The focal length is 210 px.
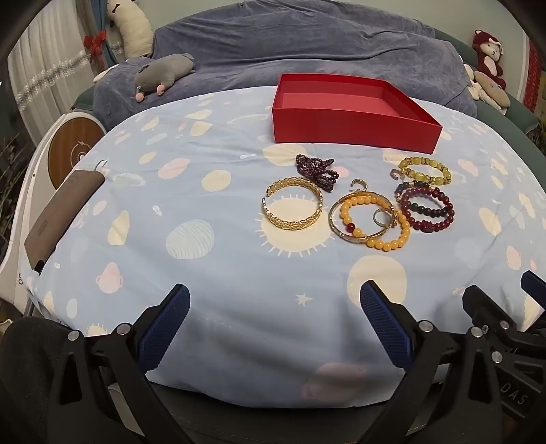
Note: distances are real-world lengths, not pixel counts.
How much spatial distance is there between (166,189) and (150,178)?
1.84 inches

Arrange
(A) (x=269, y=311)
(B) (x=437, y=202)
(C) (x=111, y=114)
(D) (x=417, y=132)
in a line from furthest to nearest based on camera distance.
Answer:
(C) (x=111, y=114) → (D) (x=417, y=132) → (B) (x=437, y=202) → (A) (x=269, y=311)

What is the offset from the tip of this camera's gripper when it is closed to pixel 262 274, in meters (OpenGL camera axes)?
(-0.008, -0.005, -0.024)

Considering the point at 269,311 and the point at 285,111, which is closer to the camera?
the point at 269,311

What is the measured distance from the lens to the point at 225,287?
150mm

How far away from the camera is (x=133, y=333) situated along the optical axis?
0.058 meters

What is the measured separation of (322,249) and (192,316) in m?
0.113

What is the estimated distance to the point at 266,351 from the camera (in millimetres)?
118

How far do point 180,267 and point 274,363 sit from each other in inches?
4.20

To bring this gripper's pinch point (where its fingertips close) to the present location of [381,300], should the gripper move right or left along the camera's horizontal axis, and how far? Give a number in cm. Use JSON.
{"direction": "right", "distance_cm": 5.0}

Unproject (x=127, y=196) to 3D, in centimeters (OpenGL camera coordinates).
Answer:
(-19.5, 3.4, -22.9)

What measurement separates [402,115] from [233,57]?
46.87 inches

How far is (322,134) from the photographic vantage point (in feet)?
0.812

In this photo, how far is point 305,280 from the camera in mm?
148

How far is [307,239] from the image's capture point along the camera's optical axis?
17.0 centimetres

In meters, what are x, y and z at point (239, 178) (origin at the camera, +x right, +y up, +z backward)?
(-0.038, 0.048, -0.227)

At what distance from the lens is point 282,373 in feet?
0.353

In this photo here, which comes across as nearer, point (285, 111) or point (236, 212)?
point (236, 212)

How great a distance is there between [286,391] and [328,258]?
102 mm

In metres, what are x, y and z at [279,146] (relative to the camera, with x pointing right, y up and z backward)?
(0.008, 0.098, -0.261)

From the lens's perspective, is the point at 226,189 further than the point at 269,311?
Yes

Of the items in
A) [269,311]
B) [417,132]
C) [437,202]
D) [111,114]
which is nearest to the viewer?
[269,311]

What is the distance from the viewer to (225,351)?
11.9 cm

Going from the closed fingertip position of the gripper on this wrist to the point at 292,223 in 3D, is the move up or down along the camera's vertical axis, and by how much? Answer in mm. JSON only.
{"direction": "up", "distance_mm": 33}

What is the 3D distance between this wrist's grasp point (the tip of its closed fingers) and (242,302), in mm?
33

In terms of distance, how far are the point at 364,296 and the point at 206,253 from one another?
0.417ft

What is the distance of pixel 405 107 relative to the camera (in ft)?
0.964
